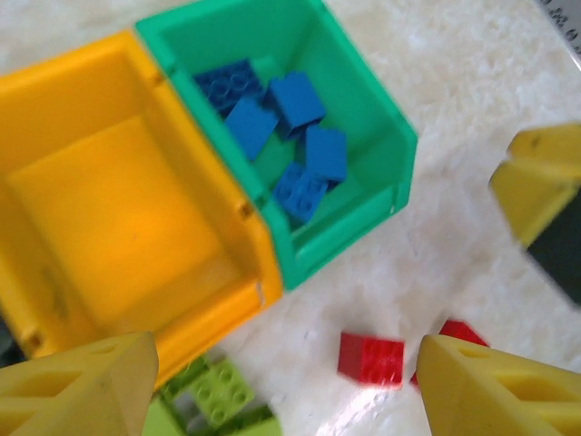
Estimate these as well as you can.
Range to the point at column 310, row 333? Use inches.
10.6 inches
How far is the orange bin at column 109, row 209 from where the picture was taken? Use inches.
9.7 inches
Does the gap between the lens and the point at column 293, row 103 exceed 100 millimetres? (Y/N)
Y
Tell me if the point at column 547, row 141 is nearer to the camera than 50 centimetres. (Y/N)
Y
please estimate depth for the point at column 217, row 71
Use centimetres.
26.4 centimetres
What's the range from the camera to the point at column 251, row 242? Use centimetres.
19.8 centimetres
